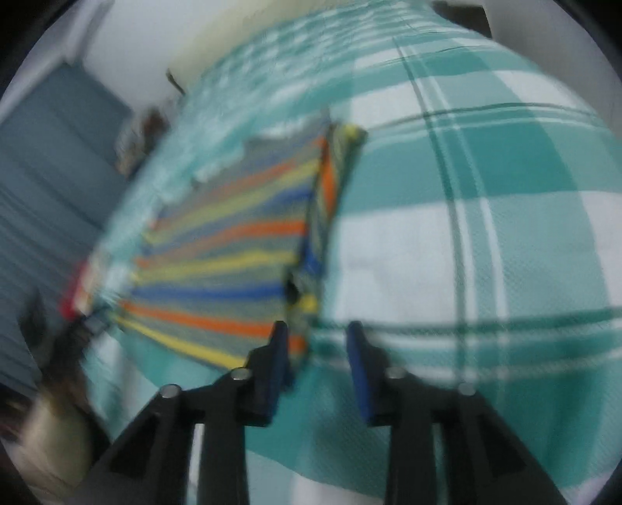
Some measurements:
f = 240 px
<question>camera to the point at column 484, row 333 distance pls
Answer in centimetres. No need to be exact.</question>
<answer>Approximately 9 centimetres.</answer>
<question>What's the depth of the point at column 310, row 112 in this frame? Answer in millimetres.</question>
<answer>About 265 millimetres from the camera.</answer>
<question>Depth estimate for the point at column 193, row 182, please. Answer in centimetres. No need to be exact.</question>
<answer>Maybe 36 centimetres.</answer>
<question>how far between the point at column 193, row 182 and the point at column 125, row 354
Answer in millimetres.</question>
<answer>I'd say 308 millimetres.</answer>
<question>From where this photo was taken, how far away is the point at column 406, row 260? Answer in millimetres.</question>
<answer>Depth: 127 millimetres.</answer>
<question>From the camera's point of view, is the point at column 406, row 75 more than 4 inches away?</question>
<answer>yes</answer>
